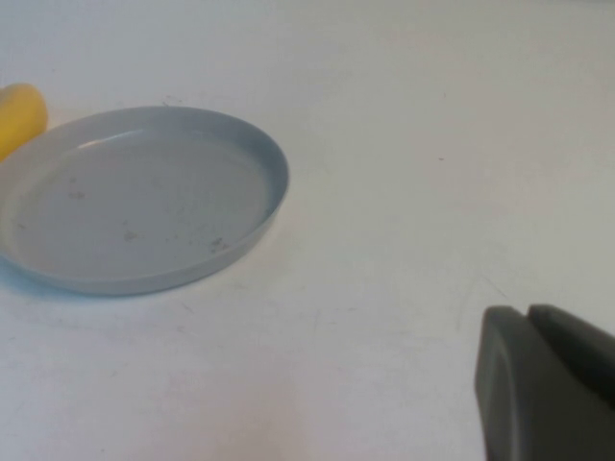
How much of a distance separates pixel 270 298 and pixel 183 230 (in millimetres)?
76

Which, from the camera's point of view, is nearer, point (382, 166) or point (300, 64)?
point (382, 166)

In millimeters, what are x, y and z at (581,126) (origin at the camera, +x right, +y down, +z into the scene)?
(210, -89, 448)

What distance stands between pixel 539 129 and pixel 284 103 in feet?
0.65

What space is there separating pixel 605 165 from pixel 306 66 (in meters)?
0.26

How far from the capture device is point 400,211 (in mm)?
373

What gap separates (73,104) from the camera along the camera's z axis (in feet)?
1.56

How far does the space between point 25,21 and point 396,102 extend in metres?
0.40

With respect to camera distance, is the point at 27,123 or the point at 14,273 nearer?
the point at 14,273

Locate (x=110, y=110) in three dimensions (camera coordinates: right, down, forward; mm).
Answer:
(-155, -105, 466)

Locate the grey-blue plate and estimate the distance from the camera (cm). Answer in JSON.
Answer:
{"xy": [258, 159], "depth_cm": 40.0}

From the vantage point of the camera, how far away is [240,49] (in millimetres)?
548

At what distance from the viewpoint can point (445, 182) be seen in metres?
0.40

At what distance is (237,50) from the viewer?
54.6 cm

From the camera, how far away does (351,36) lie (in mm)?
567

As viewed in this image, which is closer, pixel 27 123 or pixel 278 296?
pixel 278 296

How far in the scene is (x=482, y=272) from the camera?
333 mm

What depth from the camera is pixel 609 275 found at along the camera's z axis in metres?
0.33
